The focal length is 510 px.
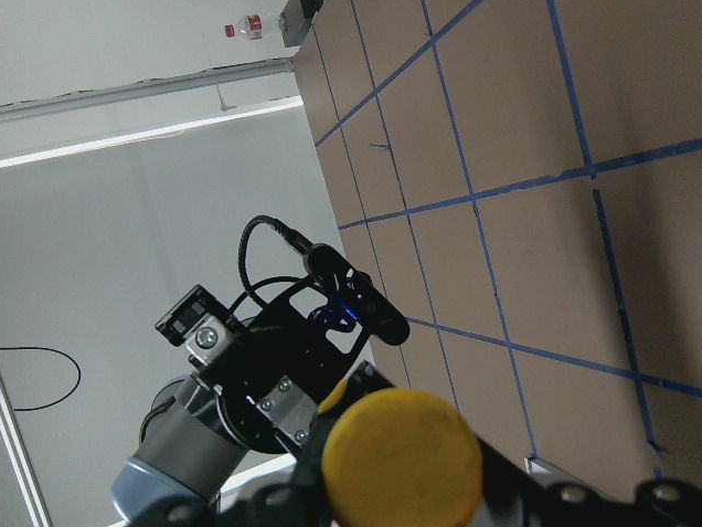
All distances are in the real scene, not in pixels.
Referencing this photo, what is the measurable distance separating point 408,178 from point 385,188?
0.380 feet

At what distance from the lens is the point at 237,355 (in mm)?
255

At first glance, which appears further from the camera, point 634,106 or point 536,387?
point 536,387

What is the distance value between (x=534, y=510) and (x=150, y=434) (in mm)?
390

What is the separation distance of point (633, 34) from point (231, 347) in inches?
17.93

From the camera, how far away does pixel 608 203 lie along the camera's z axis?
21.47 inches

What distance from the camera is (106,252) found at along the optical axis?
1.482 metres

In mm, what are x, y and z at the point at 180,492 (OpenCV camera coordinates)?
(-130, 174, 392)

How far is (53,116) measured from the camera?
1430mm

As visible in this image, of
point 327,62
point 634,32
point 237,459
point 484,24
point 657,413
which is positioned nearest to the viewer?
point 237,459

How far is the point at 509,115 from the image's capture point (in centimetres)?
65.2

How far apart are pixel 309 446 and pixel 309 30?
1.268 metres

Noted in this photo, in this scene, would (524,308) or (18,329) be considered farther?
(18,329)

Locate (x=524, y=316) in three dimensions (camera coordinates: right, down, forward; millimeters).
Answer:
(252, 77, 743)

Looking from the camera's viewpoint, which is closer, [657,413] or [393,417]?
[393,417]

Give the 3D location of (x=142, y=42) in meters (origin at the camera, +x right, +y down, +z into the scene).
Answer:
(-0.596, -0.633, 1.471)

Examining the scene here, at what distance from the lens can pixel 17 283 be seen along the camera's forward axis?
142.5 centimetres

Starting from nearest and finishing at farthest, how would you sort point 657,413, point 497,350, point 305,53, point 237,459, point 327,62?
point 237,459 → point 657,413 → point 497,350 → point 327,62 → point 305,53

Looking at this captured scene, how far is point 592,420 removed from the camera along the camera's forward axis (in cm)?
66.9

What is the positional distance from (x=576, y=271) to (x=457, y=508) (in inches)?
22.03

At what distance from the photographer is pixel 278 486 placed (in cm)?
11.5

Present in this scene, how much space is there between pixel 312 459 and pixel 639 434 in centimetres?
60.1

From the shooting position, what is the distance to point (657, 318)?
528 millimetres
